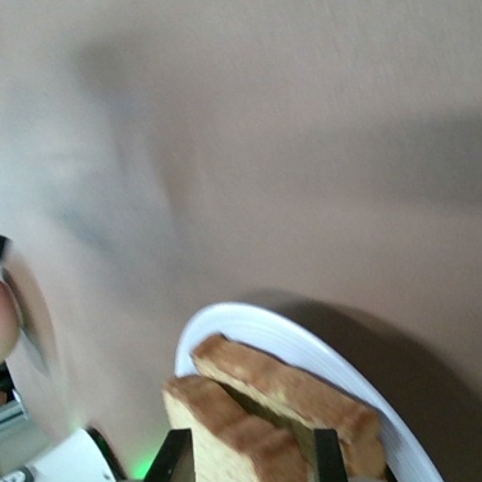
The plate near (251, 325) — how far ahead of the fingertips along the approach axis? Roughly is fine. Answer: 8 cm
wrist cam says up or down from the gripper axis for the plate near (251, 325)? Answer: up
